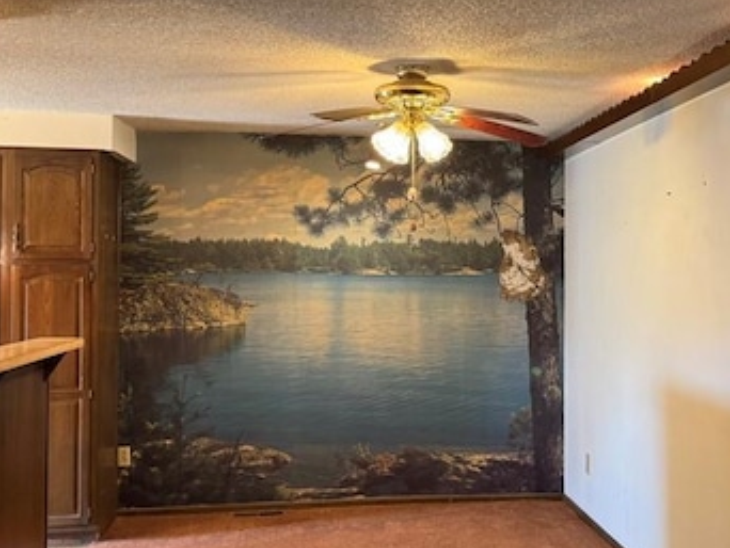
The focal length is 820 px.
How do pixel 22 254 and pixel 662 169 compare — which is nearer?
pixel 662 169

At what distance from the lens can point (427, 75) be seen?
3.47 metres

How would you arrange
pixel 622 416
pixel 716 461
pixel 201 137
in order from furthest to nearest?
pixel 201 137, pixel 622 416, pixel 716 461

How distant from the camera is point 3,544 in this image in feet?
10.9

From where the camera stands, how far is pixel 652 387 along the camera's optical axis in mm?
3822

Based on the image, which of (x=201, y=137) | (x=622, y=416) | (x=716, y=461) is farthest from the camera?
(x=201, y=137)

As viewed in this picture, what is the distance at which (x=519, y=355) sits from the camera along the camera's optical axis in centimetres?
533

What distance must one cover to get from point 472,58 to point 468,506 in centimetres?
303

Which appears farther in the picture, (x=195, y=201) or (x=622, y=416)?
(x=195, y=201)

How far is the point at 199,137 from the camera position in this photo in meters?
5.23

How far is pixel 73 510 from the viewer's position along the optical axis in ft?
15.3

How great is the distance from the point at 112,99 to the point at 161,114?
0.42 meters

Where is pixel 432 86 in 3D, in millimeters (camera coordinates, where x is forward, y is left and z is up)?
(3223, -268, 742)

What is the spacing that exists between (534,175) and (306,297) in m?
1.68

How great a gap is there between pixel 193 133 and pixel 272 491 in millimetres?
2278

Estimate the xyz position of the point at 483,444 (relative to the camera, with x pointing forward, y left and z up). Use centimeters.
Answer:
(530, -77, -110)

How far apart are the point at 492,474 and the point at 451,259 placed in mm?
1421

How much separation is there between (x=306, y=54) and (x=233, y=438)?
2.86 m

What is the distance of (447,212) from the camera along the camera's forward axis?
532cm

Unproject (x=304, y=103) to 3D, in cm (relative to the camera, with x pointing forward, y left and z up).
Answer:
(419, 30, 86)

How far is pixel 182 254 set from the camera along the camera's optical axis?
17.2ft

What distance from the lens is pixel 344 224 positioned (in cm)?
530

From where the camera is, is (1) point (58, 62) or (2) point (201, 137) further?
(2) point (201, 137)
